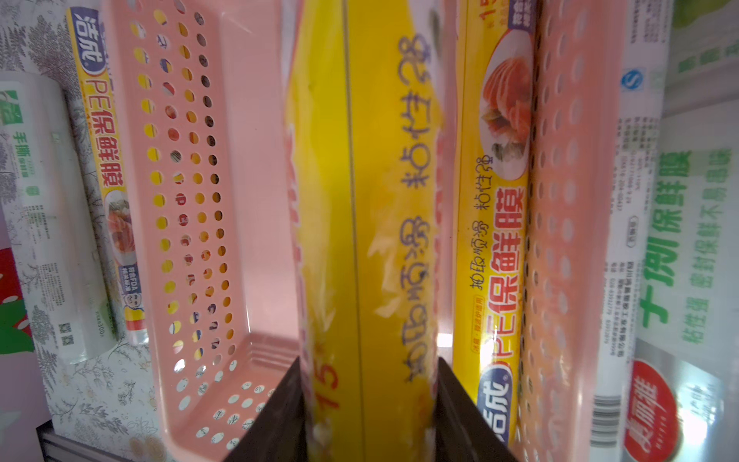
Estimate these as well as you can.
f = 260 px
viewer distance to the spot at pixel <574, 83>: 10.4 cm
the spot at pixel <627, 400>/the spot at pixel <663, 36> closer to camera: the spot at pixel <663, 36>
depth at the spot at pixel <72, 271>: 29.6 cm
z offset the spot at pixel <116, 93> from the spot at pixel <656, 287>: 3.6 cm
depth of the spot at pixel <629, 216>: 12.1 cm
the spot at pixel <627, 400>–the spot at pixel <116, 93> distance: 34.2 cm
